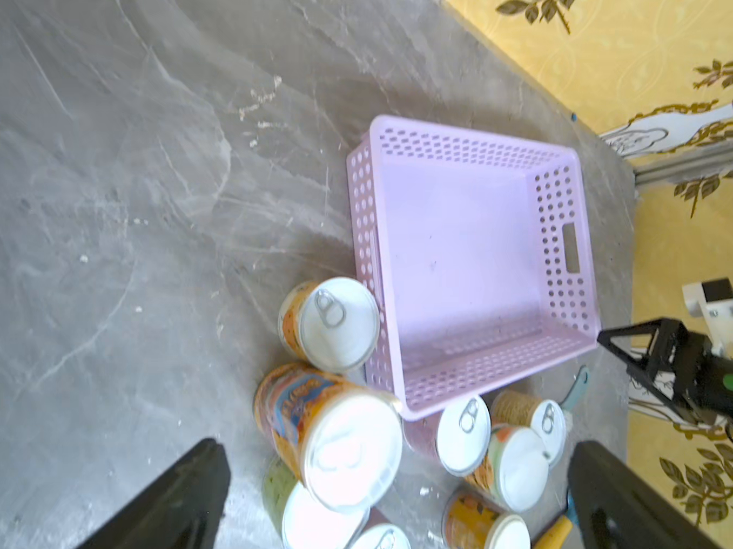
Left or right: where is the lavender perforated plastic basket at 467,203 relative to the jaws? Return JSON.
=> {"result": "right"}
